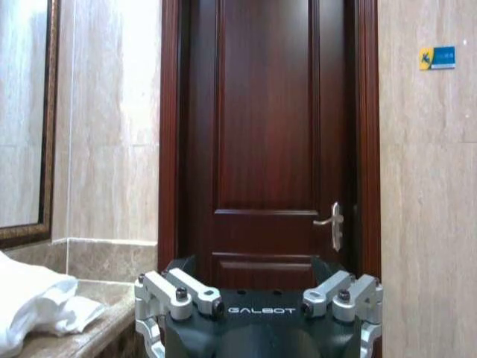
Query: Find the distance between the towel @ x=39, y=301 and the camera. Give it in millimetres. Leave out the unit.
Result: 518
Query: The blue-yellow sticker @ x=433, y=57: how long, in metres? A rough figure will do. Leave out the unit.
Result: 0.12
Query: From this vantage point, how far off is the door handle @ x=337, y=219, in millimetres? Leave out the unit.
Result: 932
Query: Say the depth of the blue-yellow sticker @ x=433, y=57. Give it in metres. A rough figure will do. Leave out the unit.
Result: 0.85
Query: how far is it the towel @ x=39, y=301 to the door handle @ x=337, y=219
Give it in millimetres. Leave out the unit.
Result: 905
